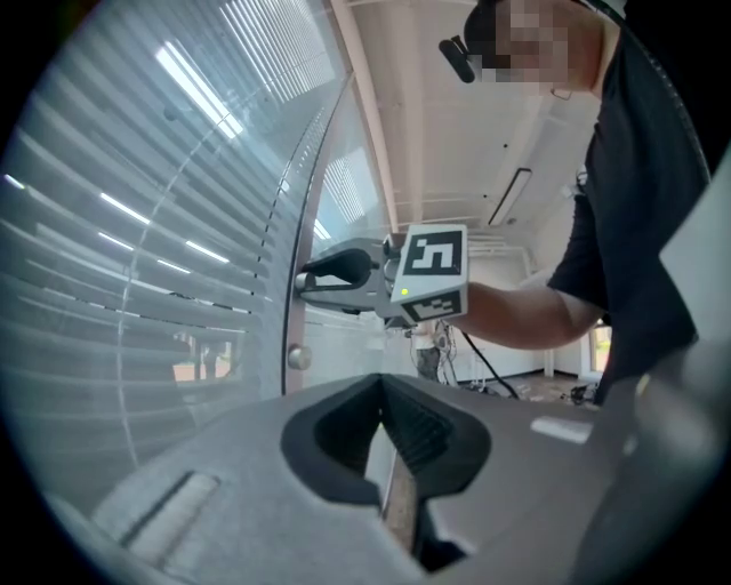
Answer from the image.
In the actual world, the surface at 490,191 is how far from the surface at 383,192? Answer in cm. Return JSON. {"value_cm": 233}
How far from the camera would you say the surface at 488,353 is? Answer in cm. Return JSON. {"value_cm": 288}
Measure how much further back the surface at 383,192 is relative to the surface at 358,242. Answer in cm. Return JSON. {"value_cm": 116}
Looking at this photo, what's the depth of the surface at 307,278? Answer in cm. Return JSON. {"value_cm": 22}
Check whether the distance from the camera to the surface at 414,136 exceeds 100 cm. Return JSON. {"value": true}
Measure the straight-line distance from the surface at 307,278 to the surface at 486,275. Answer in cm. Return JSON. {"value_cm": 404}
Relative to the camera, is the surface at 486,275 nearer than the surface at 490,191? Return JSON. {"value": false}
